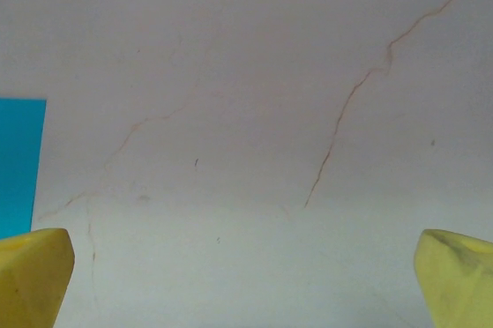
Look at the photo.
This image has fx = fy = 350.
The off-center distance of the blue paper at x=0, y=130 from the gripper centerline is 0.16 m to the left.
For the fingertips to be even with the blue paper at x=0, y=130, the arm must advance 0.12 m.
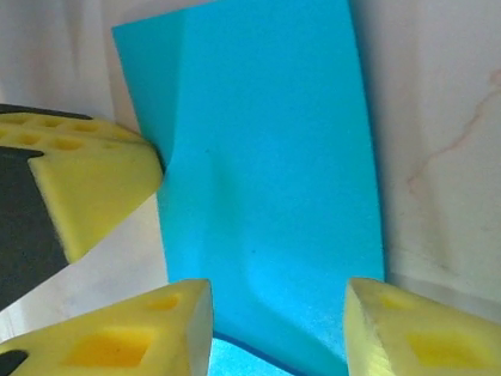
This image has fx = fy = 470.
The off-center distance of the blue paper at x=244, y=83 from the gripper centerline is 0.01 m to the left.
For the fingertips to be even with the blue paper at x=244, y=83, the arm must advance 0.04 m.
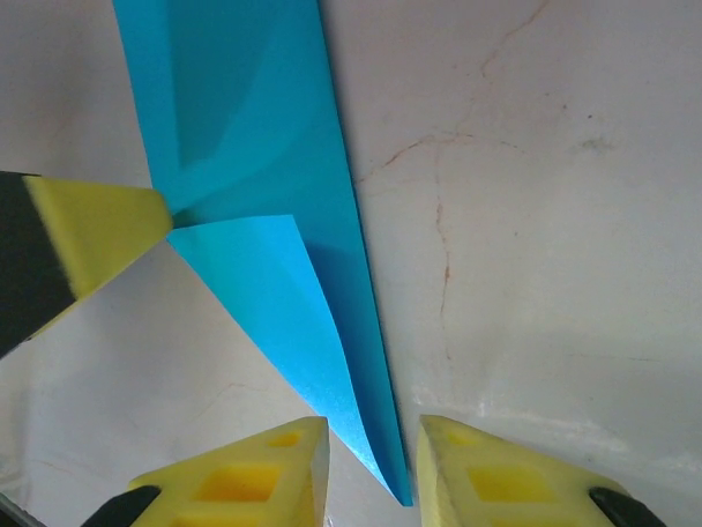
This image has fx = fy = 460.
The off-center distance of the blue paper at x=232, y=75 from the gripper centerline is 0.05 m to the left.
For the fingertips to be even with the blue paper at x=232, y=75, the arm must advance 0.09 m.
